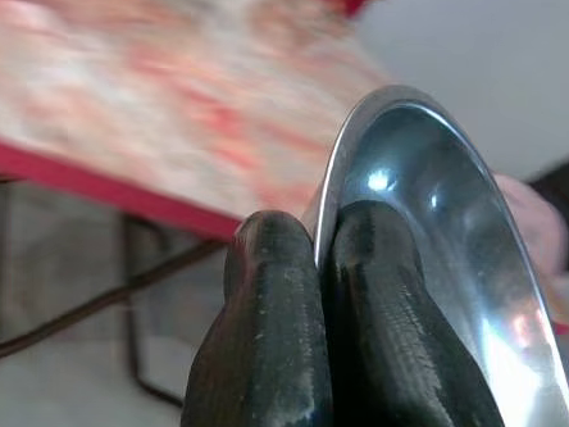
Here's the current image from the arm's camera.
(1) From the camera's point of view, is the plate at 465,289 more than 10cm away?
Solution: Yes.
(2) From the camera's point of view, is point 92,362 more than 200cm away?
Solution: No.
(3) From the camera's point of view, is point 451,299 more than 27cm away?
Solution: No.
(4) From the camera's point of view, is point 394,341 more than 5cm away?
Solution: Yes.
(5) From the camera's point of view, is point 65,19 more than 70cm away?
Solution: No.
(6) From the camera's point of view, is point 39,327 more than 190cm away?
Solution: No.
